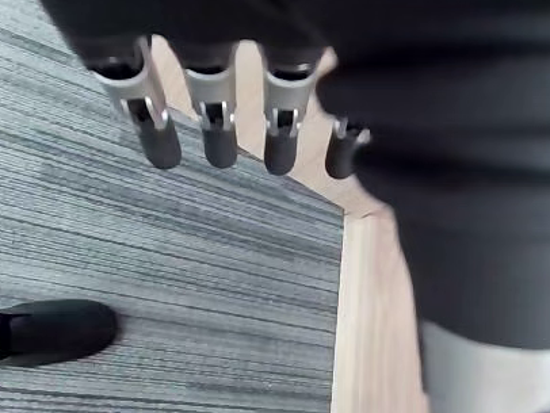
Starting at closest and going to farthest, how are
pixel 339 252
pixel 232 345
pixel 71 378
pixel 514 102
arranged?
pixel 514 102 → pixel 71 378 → pixel 232 345 → pixel 339 252

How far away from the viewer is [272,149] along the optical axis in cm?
15.7

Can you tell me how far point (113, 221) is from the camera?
501 mm

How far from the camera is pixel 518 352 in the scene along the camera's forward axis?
0.144 feet

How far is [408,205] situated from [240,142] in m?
0.499

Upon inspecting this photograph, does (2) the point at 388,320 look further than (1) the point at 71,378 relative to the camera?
Yes

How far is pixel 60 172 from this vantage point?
493 millimetres

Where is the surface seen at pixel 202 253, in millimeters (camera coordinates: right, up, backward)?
(-96, -63, -537)

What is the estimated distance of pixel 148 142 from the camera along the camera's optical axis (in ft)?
0.506

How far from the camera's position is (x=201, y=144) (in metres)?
0.584

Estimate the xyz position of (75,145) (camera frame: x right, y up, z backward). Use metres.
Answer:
(-0.242, 0.072, -0.509)

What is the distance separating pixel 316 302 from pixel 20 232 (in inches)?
15.12

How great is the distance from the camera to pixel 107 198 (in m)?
0.507

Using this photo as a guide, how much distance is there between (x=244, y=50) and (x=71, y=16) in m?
0.335

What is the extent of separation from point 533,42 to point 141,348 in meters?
0.502

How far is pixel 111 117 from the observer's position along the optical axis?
21.30 inches

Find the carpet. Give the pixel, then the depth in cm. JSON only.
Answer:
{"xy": [42, 176], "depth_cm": 48.3}

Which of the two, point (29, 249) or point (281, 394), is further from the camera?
point (281, 394)
